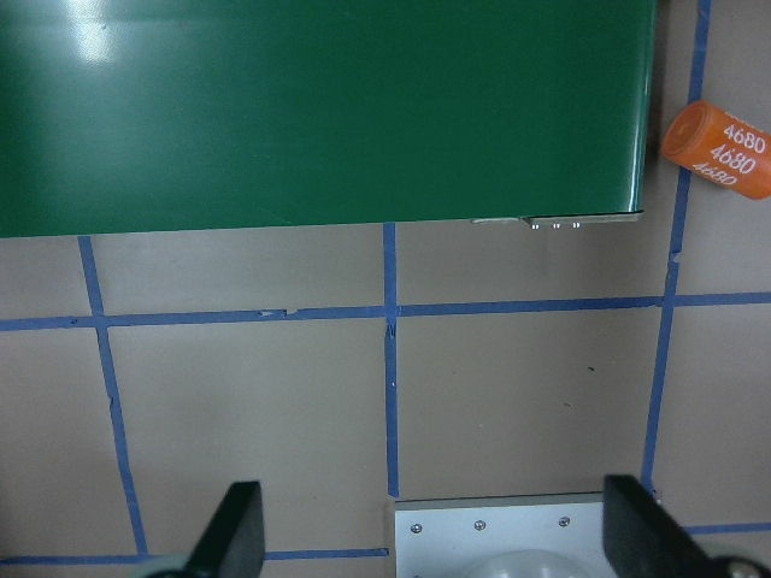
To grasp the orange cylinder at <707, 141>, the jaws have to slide right.
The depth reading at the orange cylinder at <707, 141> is 40 centimetres.
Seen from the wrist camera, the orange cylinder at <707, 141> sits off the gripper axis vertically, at 14 centimetres up.
